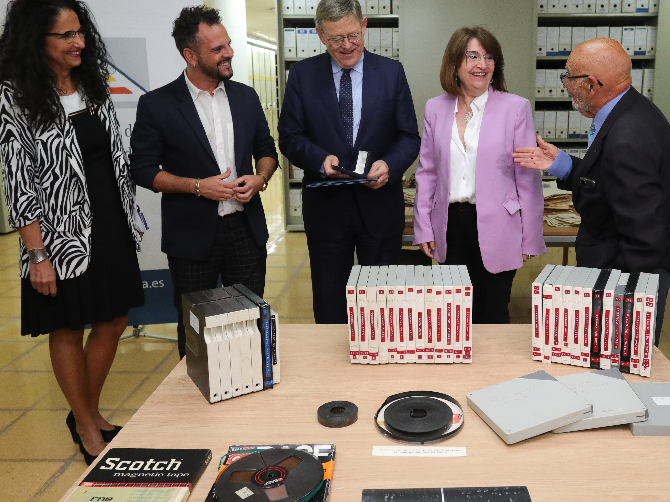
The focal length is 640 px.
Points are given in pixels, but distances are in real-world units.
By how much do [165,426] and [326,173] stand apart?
1417mm

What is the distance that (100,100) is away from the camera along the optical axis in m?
2.60

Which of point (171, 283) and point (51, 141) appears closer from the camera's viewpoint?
point (51, 141)

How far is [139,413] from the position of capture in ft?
5.72

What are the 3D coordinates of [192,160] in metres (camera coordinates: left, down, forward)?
(0.61, -0.39, 2.82)

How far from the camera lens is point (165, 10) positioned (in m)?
3.68

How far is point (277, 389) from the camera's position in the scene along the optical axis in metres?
1.86

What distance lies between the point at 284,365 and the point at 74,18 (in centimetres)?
152

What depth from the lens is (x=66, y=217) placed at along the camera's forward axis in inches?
97.0

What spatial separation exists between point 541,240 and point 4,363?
3.24 meters

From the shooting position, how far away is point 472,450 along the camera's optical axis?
1.48m

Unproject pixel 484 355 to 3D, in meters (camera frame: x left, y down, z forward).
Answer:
(-0.48, 0.33, 2.03)

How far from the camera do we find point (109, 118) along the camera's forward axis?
261 cm

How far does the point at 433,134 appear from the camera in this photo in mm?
2828

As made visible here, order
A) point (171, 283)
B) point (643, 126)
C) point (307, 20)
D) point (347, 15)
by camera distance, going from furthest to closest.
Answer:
1. point (307, 20)
2. point (171, 283)
3. point (347, 15)
4. point (643, 126)

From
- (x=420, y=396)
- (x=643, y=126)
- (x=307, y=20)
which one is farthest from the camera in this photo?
(x=307, y=20)

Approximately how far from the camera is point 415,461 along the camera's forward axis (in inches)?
57.5

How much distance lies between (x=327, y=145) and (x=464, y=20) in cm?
461

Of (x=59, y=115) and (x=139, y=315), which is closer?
(x=59, y=115)

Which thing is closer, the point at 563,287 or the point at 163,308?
the point at 563,287

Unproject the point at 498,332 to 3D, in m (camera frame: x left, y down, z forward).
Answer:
(-0.57, 0.29, 2.22)

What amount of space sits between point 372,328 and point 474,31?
4.67 feet

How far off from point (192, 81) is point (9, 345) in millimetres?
2499
